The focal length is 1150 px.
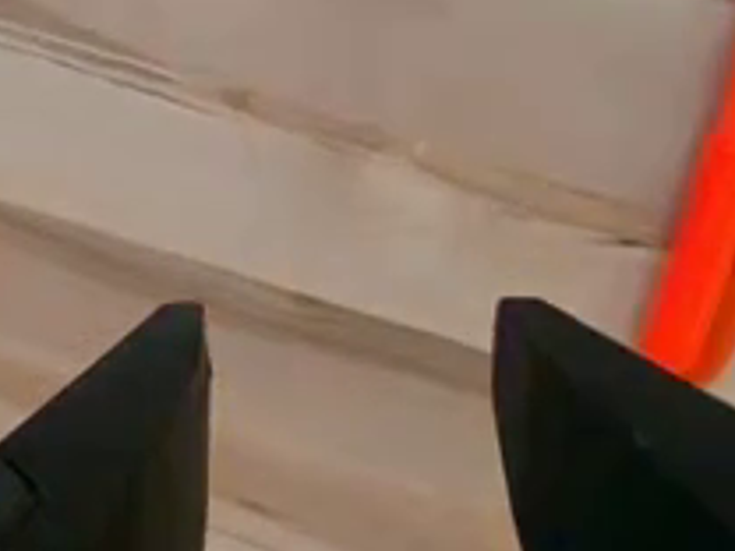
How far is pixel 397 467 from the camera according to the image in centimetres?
27.9

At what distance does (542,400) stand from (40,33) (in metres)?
0.18

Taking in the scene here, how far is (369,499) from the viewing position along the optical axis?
0.29 metres

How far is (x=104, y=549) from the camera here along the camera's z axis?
63 mm

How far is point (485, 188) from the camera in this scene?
0.24m

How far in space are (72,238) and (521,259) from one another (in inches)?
4.02

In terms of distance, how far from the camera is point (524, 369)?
0.10 meters

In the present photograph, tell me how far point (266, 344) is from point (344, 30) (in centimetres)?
7.9

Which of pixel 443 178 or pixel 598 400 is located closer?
pixel 598 400

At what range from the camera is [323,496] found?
0.943 ft

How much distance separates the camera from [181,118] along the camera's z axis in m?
0.24

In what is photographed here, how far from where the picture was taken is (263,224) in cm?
25.2

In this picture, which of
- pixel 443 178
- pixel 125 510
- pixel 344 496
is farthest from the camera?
pixel 344 496

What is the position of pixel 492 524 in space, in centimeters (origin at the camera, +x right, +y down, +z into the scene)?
(2.9, 5.8, 28.3)

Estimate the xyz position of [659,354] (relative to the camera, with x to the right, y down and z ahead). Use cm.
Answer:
(6.0, 1.6, 24.8)

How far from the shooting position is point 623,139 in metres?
0.23

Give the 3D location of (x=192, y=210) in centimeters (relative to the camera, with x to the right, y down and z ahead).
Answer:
(-3.9, -1.5, 25.3)

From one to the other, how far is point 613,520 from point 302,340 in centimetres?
18.6

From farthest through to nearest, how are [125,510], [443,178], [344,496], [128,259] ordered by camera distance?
[344,496], [128,259], [443,178], [125,510]

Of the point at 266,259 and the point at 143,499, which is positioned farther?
the point at 266,259

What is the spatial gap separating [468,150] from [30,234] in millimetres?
105

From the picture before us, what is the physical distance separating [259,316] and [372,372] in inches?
1.13

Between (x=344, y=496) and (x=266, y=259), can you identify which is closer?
(x=266, y=259)
